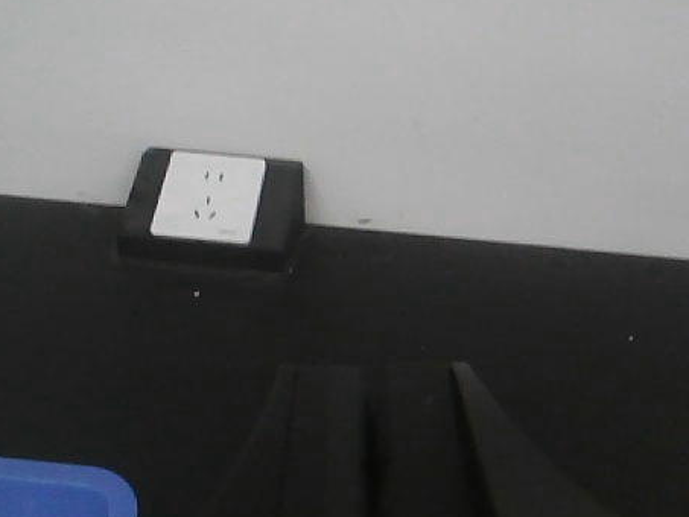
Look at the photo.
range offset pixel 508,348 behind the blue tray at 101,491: 15.8cm.
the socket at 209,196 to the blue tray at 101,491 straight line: 30.5cm.
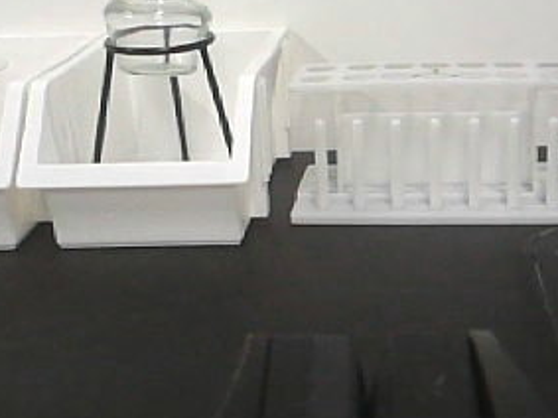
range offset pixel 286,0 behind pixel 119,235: 13.8cm.
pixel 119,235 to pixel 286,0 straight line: 26.6cm.
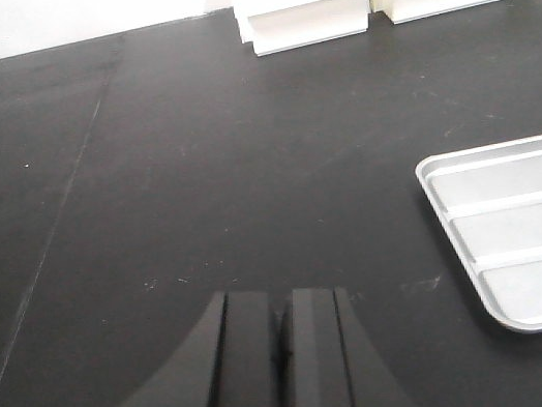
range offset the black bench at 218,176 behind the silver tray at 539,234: 11.4cm.
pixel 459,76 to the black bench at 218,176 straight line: 23.1cm.
